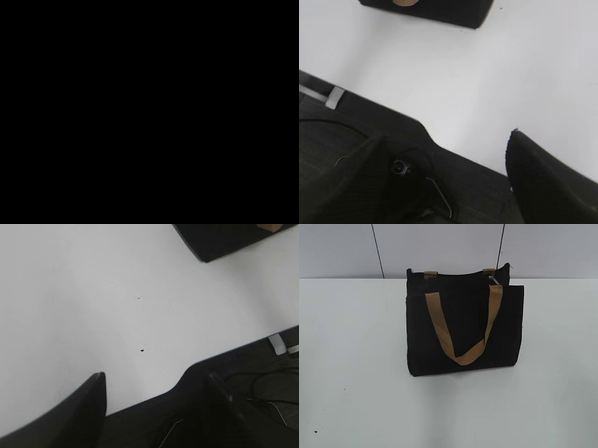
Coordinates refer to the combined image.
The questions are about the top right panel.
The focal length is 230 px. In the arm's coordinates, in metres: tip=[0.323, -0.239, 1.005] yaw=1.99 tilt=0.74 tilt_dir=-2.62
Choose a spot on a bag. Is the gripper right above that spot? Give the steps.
Bag: pixel (439, 9)
Where the gripper would land: (463, 174)
Gap right in the picture ≈ -0.024 m
Gap up in the picture ≈ 0.244 m
Picture right, in the arm's axes = (cos(yaw), sin(yaw)) = (cos(1.99), sin(1.99)) = (-0.407, 0.913)
Picture up, in the arm's axes = (-sin(yaw), cos(yaw)) = (-0.913, -0.407)
Move = gap right × picture right + gap up × picture up = -0.024 × (-0.407, 0.913) + 0.244 × (-0.913, -0.407) = (-0.213, -0.121) m
Goal = tip + move = (0.323, -0.239) + (-0.213, -0.121) = (0.110, -0.360) m
Distance to move = √((-0.213)² + (-0.121)²) = 0.245 m
Lined up (within 0.02 m)? 0.245 ≥ 0.02, so no
